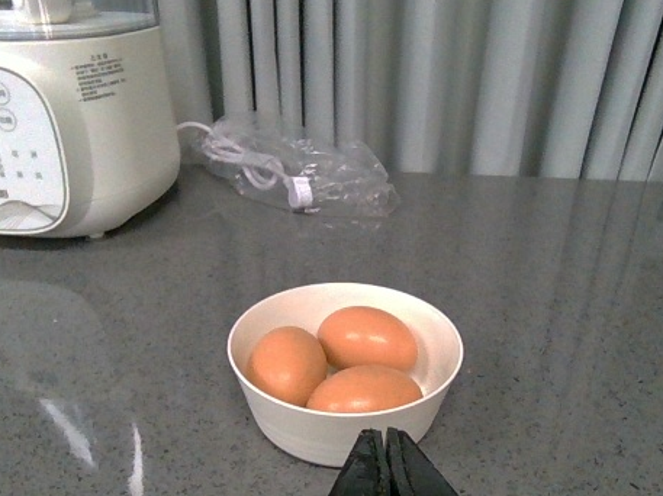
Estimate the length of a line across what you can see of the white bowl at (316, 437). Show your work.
True span ≈ 11.5 cm
Edges: (247, 400), (457, 331)
Span in the image = √((457 − 247)² + (400 − 331)²) = 221 px
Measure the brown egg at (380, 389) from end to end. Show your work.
True span ≈ 5.0 cm
Edges: (315, 389), (419, 389)
Span in the image = 419 − 315 = 104 px
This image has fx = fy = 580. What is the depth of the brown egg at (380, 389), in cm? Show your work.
Depth = focal length × true span / span in the image = 580 × 5.0 / 104 = 27.9 cm
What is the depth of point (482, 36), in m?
0.636
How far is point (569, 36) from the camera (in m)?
0.622
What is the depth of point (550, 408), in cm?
32.1
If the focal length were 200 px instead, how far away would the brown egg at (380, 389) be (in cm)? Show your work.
Depth = focal length × true span / span in the image = 200 × 5.0 / 104 = 9.6 cm
